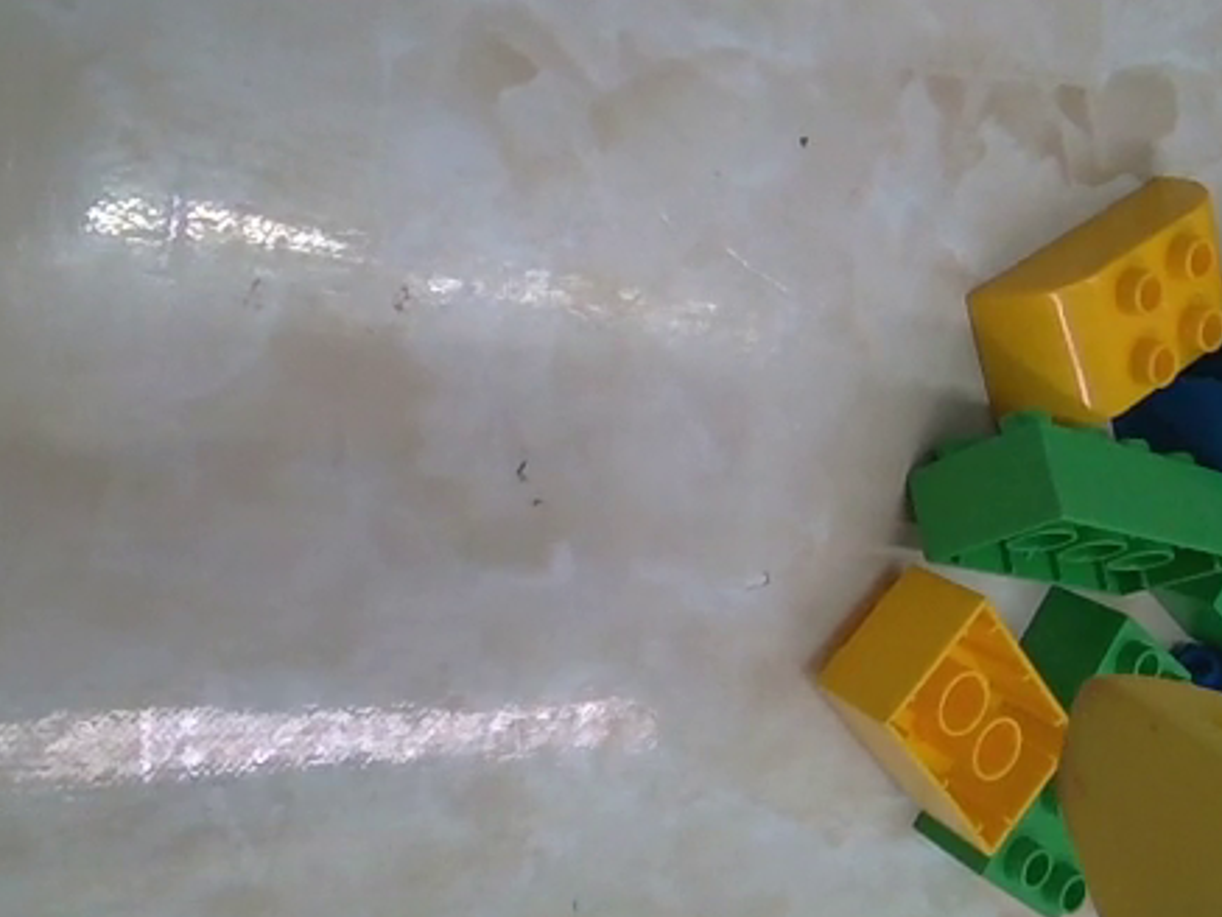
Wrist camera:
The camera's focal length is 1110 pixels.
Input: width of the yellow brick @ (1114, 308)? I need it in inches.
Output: 1.4 inches
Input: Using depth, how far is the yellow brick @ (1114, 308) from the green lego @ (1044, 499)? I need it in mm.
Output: 44 millimetres
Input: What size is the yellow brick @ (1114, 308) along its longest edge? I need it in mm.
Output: 56 millimetres
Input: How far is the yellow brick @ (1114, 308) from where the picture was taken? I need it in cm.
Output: 21.5 centimetres
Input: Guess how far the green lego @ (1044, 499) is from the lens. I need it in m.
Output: 0.199 metres
